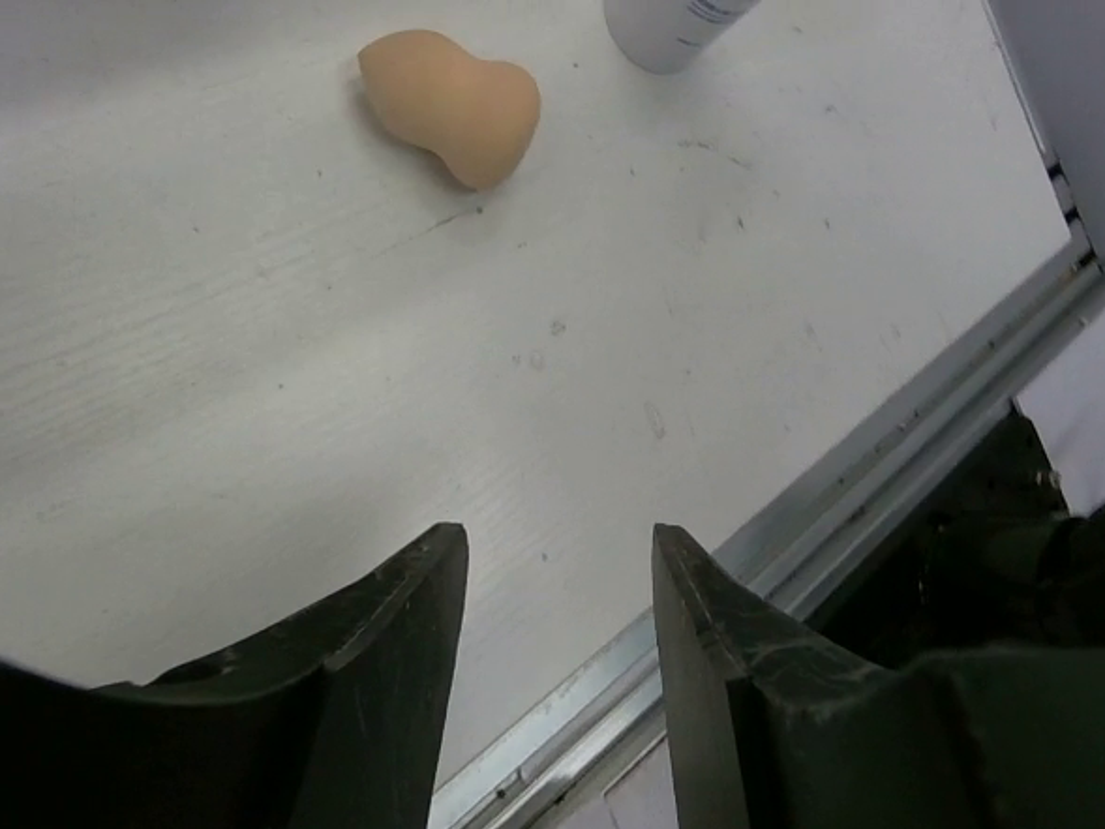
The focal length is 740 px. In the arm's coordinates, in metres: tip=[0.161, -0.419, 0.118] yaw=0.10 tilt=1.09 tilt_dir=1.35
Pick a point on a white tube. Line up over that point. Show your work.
White tube: pixel (661, 36)
Spot straight below the gripper: (407, 539)
Gap right in the image ≈ 0.080 m
Gap up in the image ≈ 0.186 m
Image right, in the arm's axes = (cos(yaw), sin(yaw)) = (cos(0.10), sin(0.10)) = (0.995, 0.100)
Image up, in the arm's axes = (-sin(yaw), cos(yaw)) = (-0.100, 0.995)
Move = gap right * image right + gap up * image up = 0.080 * (0.995, 0.100) + 0.186 * (-0.100, 0.995) = (0.061, 0.193) m
Goal = tip + move = (0.161, -0.419) + (0.061, 0.193) = (0.222, -0.226) m
Distance to move = sqrt(0.061^2 + 0.193^2) = 0.202 m
Already lined up (within 0.02 m)? 0.202 >= 0.02, so no
